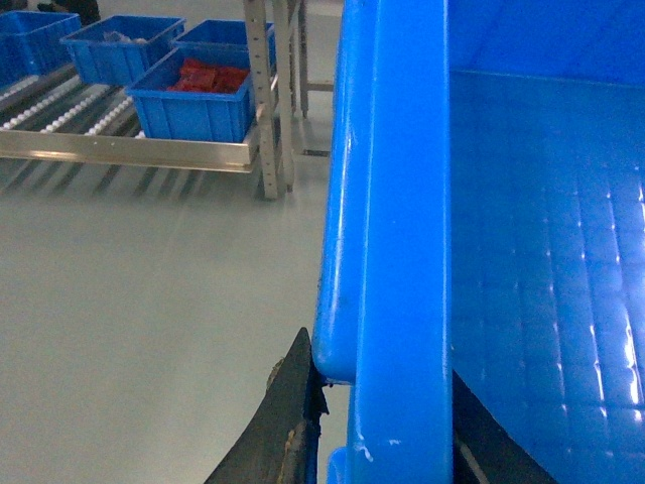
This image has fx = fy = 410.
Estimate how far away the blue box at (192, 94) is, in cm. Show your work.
Real size ≈ 37.3 cm
Endpoints: (129, 94), (253, 94)
Size in the image = 253 - 129 = 124 px
Distance from the camera = focal length · real size / size in the image = 410 · 37.3 / 124 = 123.3 cm
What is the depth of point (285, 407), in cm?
6.9
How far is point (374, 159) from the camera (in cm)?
7.3
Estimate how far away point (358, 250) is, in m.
0.072
